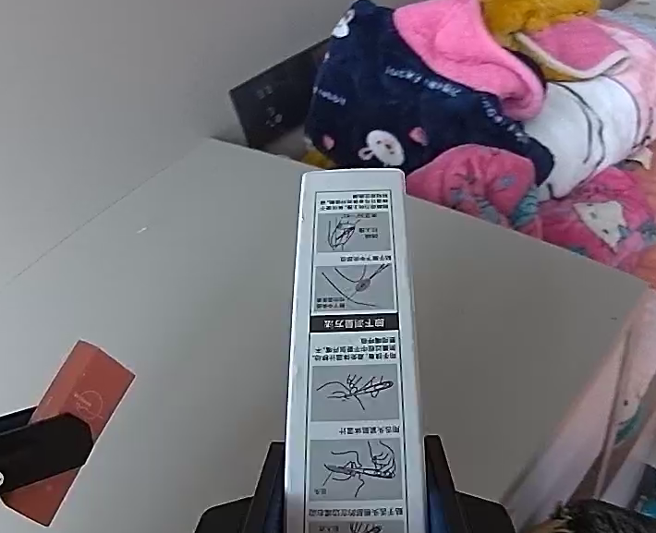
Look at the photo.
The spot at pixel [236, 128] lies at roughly 25.8 inches from the camera.
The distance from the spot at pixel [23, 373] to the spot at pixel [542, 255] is 15.6 inches.
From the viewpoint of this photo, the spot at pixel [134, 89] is 21.6 inches away.
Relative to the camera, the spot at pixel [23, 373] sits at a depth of 15.8 inches.
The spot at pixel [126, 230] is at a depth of 20.6 inches.
